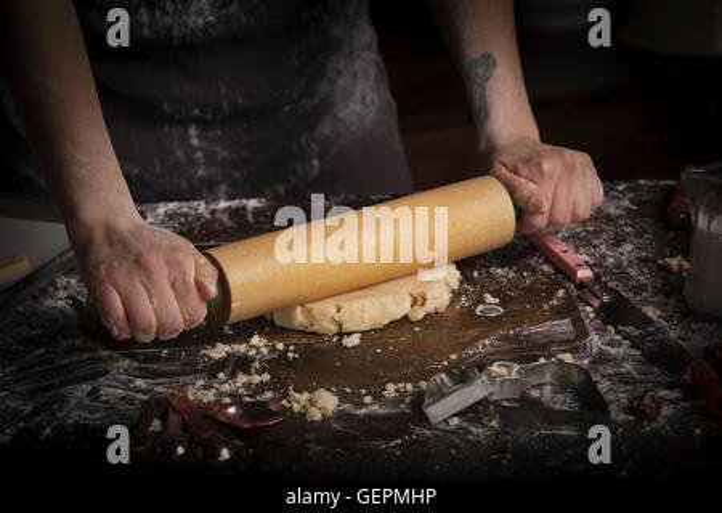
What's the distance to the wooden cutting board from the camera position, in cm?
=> Roughly 88.8 cm.
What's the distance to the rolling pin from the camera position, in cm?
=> Roughly 90.0 cm.
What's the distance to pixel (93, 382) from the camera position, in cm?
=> Roughly 84.7 cm.
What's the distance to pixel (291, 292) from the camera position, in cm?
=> Roughly 89.2 cm.
